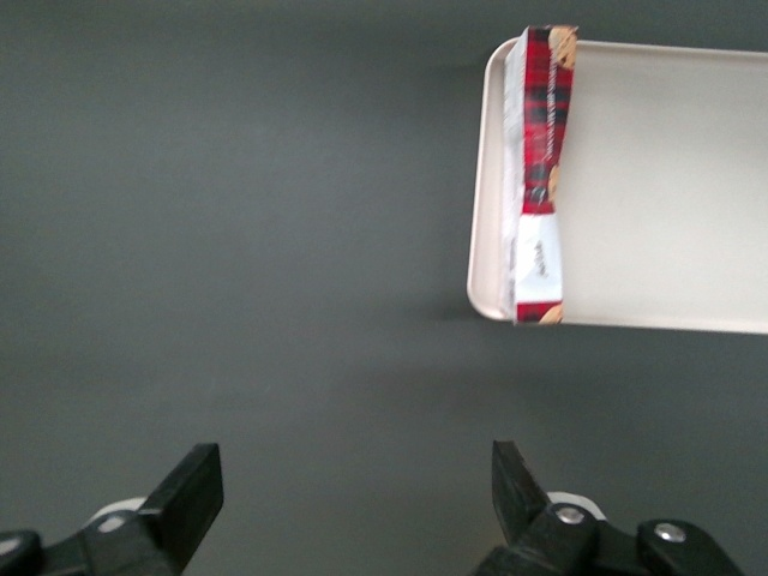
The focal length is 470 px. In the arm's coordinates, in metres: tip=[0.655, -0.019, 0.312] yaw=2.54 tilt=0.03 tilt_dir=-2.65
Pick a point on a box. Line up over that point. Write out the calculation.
Box: pixel (539, 180)
Going straight down, the gripper lands at: (369, 304)
Error right in the image ≈ 0.147 m
Error up in the image ≈ 0.113 m
Image right, in the arm's axes = (cos(yaw), sin(yaw)) = (cos(2.54), sin(2.54)) = (-0.824, 0.566)
Image up, in the arm's axes = (-sin(yaw), cos(yaw)) = (-0.566, -0.824)
Move = error right * image right + error up * image up = 0.147 * (-0.824, 0.566) + 0.113 * (-0.566, -0.824) = (-0.185, -0.010) m
Goal = tip + move = (0.655, -0.019) + (-0.185, -0.010) = (0.470, -0.029) m
Length of the move = sqrt((-0.185)^2 + (-0.010)^2) = 0.185 m
Lined up before moving (within 0.02 m)? 0.185 >= 0.02, so no
